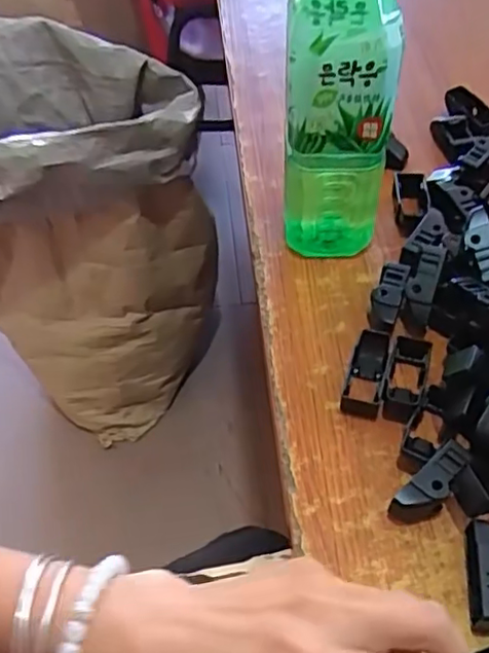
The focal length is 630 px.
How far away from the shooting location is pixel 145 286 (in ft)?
2.951

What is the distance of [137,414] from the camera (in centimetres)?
103.1

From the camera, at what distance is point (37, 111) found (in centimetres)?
89.3

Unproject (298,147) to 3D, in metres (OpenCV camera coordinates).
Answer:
(0.033, -0.101, 0.380)

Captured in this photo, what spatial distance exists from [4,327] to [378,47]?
797 millimetres

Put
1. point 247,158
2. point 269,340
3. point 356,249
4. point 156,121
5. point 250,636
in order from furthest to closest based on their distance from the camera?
point 156,121 > point 247,158 > point 356,249 > point 269,340 > point 250,636

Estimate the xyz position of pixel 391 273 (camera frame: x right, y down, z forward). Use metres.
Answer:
(0.094, -0.032, 0.400)

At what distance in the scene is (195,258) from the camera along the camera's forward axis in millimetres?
922

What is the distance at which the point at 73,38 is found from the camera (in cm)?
85.6

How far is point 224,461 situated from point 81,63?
588mm

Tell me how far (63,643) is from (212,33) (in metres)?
1.014

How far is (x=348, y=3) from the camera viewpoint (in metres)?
0.368

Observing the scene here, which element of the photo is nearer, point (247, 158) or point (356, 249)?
point (356, 249)

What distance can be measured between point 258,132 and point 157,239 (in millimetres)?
378

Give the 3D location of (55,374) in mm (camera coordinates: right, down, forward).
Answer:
(-282, 79, 980)

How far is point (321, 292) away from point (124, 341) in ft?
1.879

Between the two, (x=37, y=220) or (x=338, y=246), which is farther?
(x=37, y=220)

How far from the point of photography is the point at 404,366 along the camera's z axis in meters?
0.379

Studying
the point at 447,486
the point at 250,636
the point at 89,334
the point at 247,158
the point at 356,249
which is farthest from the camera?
the point at 89,334

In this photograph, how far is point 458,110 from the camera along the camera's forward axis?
0.509 m

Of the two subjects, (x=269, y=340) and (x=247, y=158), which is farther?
(x=247, y=158)

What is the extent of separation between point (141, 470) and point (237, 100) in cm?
64.1

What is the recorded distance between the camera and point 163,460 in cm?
102.0
